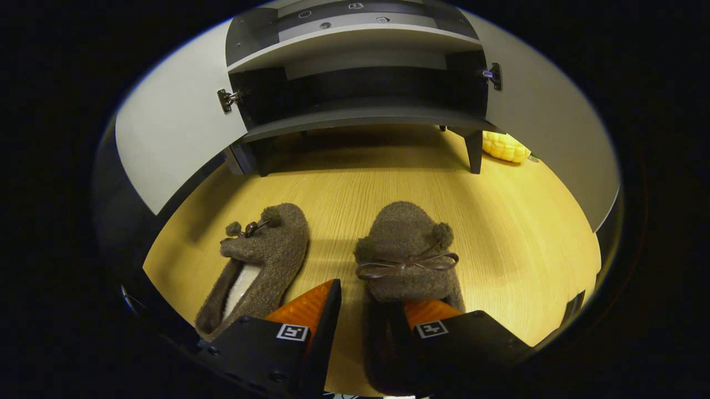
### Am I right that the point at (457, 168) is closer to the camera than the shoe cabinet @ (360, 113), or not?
No

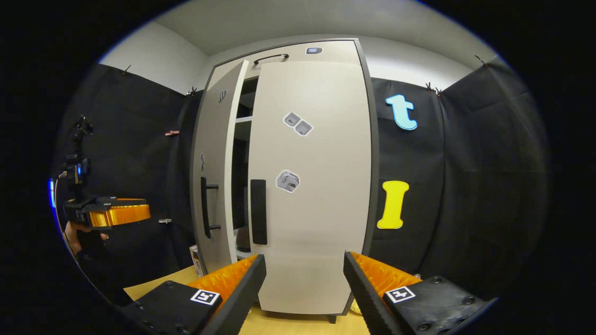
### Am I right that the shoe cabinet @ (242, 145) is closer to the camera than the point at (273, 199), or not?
No

